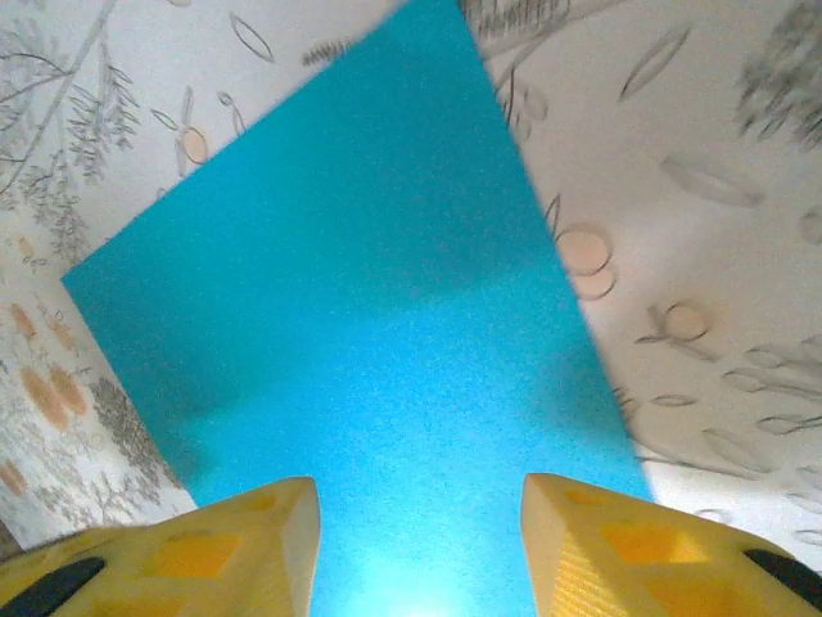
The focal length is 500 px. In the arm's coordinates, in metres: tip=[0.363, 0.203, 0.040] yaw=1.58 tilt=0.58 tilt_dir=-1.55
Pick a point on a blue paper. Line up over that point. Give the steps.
Blue paper: at (343, 309)
Where the gripper would land: (485, 420)
Error right in the picture ≈ -0.038 m
Error up in the picture ≈ 0.019 m
Picture right, in the arm's axes = (cos(yaw), sin(yaw)) = (cos(1.58), sin(1.58)) = (-0.009, 1.000)
Picture up, in the arm's axes = (-sin(yaw), cos(yaw)) = (-1.000, -0.009)
Move = error right · picture right + error up · picture up = -0.038 · (-0.009, 1.000) + 0.019 · (-1.000, -0.009) = (-0.019, -0.038) m
Target = tip + move = (0.363, 0.203) + (-0.019, -0.038) = (0.344, 0.165) m
Length of the move = √((-0.019)² + (-0.038)²) = 0.042 m
Lined up to begin with (within 0.02 m)? 0.042 ≥ 0.02, so no
